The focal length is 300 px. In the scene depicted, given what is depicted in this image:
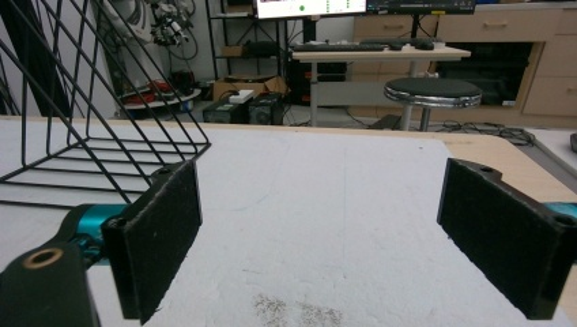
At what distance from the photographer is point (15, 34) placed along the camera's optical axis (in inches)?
43.07

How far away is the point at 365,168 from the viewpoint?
1.069ft

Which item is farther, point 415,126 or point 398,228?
point 415,126

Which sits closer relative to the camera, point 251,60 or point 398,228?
point 398,228

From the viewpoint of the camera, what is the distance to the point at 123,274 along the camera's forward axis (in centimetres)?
6.1

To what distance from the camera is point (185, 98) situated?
2861 millimetres

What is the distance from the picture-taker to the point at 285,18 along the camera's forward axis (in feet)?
5.316

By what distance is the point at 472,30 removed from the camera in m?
2.035

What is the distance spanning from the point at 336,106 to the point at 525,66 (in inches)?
57.60

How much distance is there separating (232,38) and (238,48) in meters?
0.369

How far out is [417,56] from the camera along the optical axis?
1.308 m

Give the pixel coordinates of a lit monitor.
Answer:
(309,6)

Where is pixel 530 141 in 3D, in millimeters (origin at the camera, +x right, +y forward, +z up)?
(1618, 1967, 145)

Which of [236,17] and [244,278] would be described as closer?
[244,278]

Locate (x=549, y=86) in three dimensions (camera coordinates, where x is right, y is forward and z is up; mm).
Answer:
(1841, 2076, 538)

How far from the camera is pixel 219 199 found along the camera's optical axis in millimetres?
277

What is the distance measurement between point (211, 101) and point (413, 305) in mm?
3205

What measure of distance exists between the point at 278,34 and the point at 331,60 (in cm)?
169.7
